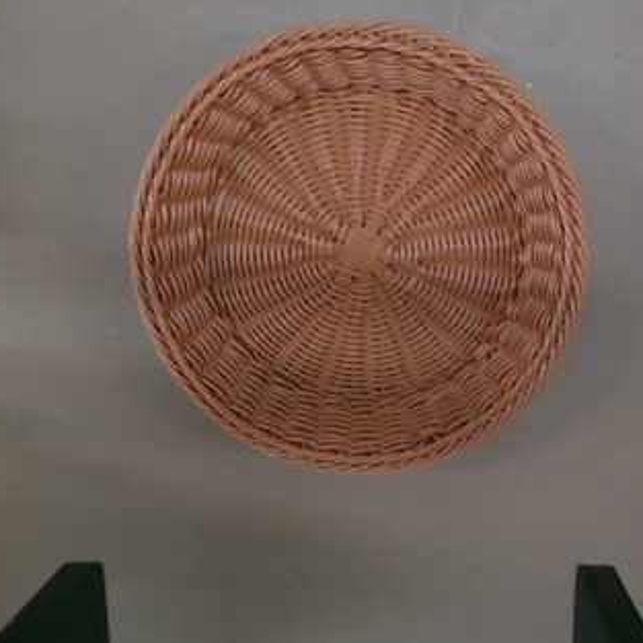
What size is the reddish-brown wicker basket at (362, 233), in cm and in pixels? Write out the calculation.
Physical span ≈ 28.9 cm
Opposite edges: (132, 247), (586, 247)
Span in the image = 586 − 132 = 454 px
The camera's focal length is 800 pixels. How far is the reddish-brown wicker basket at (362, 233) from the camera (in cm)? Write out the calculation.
Depth = focal length × physical span ÷ span in the image = 800 × 28.9 ÷ 454 = 50.9 cm
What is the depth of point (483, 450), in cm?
60.2
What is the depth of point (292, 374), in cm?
57.3
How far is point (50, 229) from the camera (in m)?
0.561
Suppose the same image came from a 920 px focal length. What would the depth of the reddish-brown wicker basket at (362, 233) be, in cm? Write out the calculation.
Depth = focal length × physical span ÷ span in the image = 920 × 28.9 ÷ 454 = 58.6 cm
